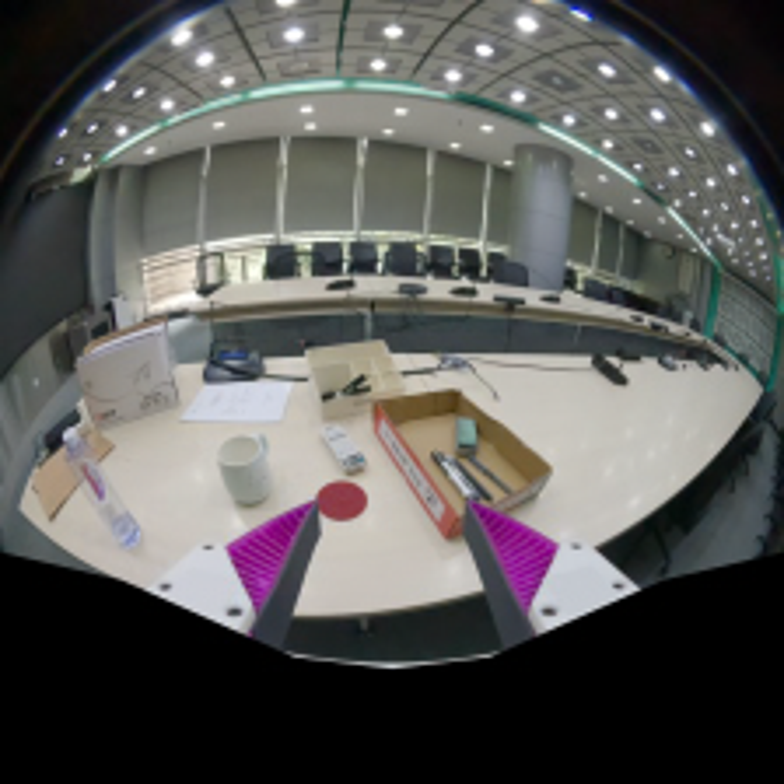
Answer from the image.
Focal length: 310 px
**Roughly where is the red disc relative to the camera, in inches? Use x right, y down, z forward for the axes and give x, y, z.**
[-3.9, 7.6, 20.3]

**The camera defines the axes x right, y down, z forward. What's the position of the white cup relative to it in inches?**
[-9.2, 5.0, 17.1]

